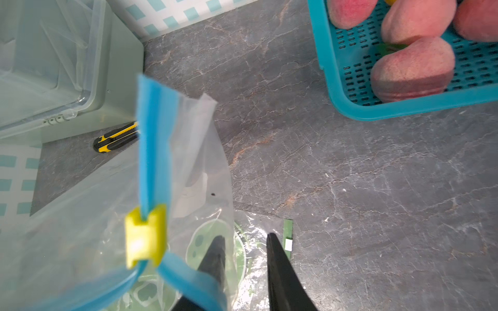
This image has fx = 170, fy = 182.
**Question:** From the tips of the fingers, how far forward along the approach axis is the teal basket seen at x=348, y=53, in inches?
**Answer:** 10.3 inches.

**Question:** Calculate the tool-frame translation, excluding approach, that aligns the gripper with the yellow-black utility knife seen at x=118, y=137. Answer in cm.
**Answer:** Left by 28.9 centimeters and down by 6.4 centimeters.

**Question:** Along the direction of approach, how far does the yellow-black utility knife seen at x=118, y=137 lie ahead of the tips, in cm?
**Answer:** 29.9 centimeters.

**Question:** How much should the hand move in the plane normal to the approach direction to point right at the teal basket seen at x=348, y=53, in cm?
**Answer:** Right by 16.7 centimeters and up by 9.3 centimeters.

